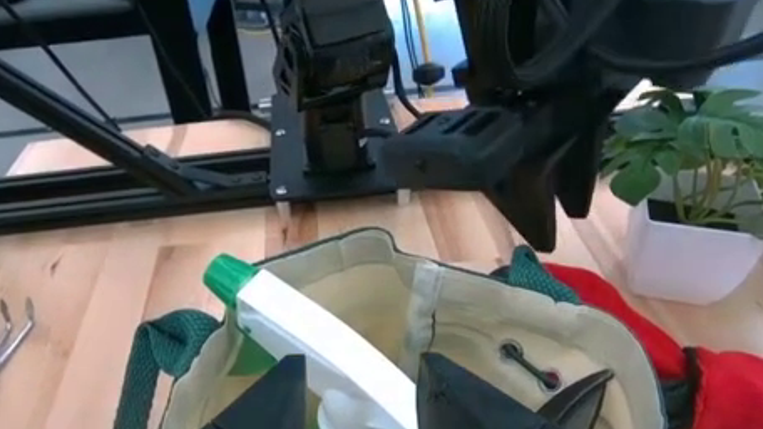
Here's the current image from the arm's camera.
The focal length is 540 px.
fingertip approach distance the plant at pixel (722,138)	197 mm
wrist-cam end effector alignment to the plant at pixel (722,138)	205 mm right, then 28 mm up
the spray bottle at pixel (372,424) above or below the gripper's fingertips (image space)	below
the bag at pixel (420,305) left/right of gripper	right
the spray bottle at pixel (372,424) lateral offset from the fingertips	7 mm right
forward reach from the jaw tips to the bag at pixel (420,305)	106 mm
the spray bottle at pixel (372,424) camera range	163 mm
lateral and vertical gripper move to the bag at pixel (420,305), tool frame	32 mm right, then 30 mm down
